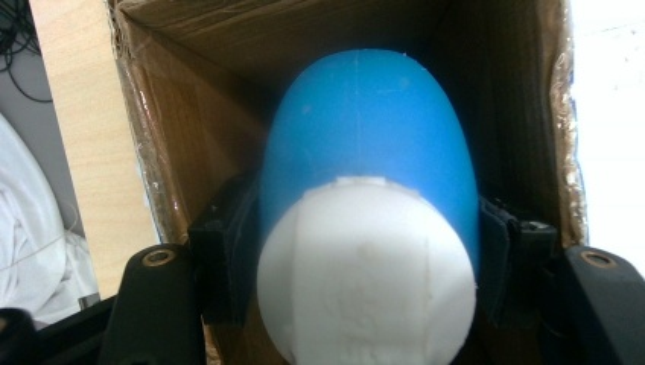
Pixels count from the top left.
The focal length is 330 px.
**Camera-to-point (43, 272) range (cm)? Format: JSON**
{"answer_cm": 101.1}

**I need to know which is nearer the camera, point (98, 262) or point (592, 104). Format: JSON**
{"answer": "point (592, 104)"}

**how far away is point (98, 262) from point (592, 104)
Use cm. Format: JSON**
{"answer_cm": 41.4}

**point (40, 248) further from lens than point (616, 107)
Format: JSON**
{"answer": true}

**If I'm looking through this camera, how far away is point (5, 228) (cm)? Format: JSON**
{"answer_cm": 100.9}

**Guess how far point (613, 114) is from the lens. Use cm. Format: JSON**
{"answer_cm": 21.3}

